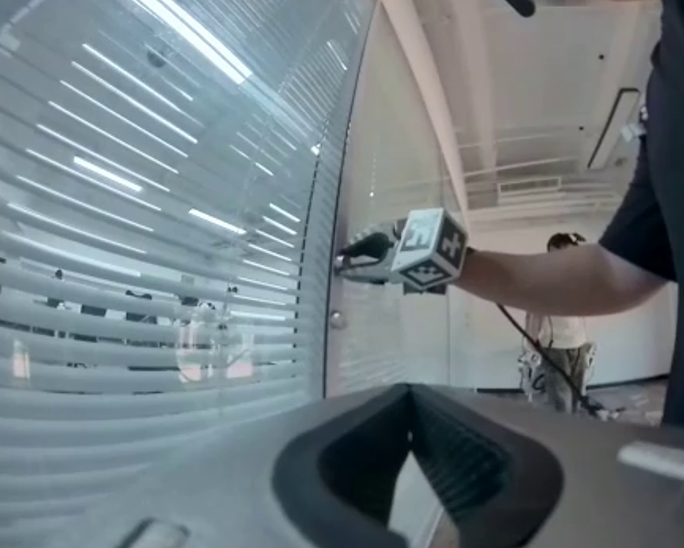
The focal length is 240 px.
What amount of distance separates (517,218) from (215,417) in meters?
3.819

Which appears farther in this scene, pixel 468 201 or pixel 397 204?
pixel 468 201

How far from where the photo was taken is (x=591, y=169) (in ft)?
5.121

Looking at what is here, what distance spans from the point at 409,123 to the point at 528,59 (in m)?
1.897

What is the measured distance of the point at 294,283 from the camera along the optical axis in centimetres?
36.6

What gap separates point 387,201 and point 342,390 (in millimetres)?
497

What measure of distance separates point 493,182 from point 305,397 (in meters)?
3.793

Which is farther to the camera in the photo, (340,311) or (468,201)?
(468,201)

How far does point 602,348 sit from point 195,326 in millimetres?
3882

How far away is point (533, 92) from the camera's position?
5.048 ft

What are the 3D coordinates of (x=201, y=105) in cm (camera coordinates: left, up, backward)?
(18.2, 20.1, -24.5)

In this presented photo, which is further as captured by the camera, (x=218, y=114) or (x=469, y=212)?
(x=469, y=212)

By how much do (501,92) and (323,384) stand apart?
9.507 ft

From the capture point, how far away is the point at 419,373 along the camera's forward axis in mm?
779

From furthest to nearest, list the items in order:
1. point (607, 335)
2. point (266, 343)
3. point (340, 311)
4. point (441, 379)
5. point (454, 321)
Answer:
point (607, 335), point (454, 321), point (441, 379), point (340, 311), point (266, 343)

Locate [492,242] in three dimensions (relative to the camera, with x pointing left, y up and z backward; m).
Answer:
(-2.204, 0.471, -3.055)

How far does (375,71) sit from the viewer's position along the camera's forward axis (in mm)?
613

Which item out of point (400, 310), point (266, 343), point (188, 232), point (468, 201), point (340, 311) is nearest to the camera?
point (188, 232)

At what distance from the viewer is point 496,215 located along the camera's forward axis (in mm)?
2800

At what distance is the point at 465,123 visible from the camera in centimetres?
223.3

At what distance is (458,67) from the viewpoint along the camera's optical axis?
161.3 cm

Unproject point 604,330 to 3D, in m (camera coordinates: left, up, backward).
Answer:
(-3.295, -0.797, -1.889)

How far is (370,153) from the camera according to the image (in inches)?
22.37
